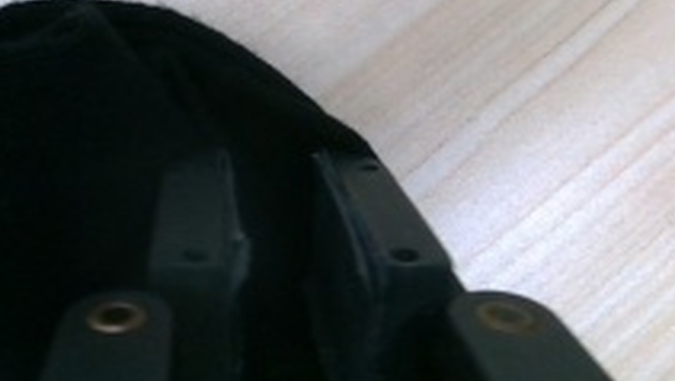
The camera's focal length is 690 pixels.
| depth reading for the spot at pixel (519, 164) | 150 millimetres |
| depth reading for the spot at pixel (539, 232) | 153 millimetres |
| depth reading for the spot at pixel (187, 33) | 102 millimetres |
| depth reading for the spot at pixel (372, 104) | 135 millimetres |
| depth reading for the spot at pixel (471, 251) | 147 millimetres |
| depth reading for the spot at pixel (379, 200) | 90 millimetres |
